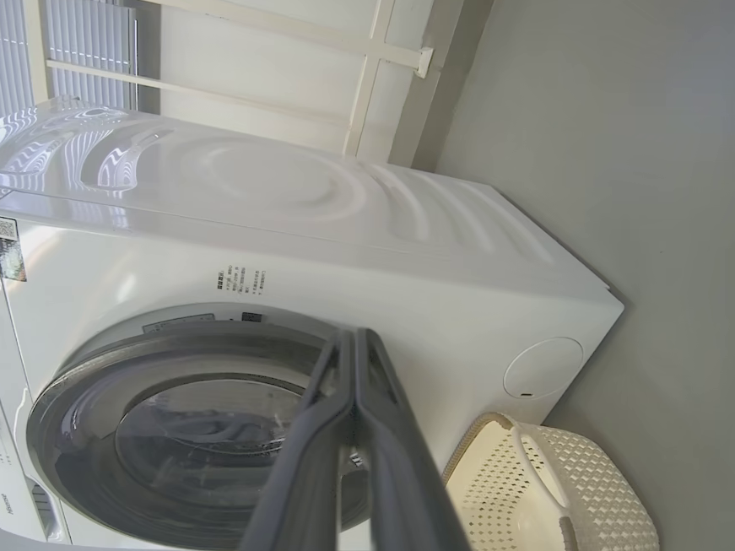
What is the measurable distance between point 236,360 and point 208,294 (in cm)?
7.0

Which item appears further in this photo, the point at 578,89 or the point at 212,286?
the point at 578,89

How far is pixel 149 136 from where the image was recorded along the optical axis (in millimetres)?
536

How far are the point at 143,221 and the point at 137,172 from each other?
107mm

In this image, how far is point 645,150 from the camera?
1.723 feet

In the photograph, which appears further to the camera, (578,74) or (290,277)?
(578,74)

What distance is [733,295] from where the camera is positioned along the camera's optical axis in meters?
0.41

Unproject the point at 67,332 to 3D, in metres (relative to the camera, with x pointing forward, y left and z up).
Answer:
(0.390, 0.300, -0.058)

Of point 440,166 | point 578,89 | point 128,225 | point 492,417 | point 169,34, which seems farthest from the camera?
point 440,166

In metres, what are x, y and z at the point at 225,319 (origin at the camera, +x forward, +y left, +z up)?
(0.415, 0.145, -0.046)

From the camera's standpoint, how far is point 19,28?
36.96 inches

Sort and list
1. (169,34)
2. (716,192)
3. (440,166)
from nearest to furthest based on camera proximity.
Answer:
(716,192), (169,34), (440,166)

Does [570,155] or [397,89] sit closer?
[570,155]

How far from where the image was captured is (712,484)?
403mm

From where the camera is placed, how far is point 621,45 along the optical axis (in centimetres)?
58.1

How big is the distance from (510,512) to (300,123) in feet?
3.34

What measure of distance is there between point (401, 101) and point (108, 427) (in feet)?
3.49

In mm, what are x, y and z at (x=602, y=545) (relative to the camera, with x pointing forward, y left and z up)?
(381, -215, -247)

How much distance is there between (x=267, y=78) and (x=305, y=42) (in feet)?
0.43

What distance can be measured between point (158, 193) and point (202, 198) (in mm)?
44

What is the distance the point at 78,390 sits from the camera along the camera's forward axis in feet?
1.25

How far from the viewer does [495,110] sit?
0.91m

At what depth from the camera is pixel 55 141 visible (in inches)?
17.84
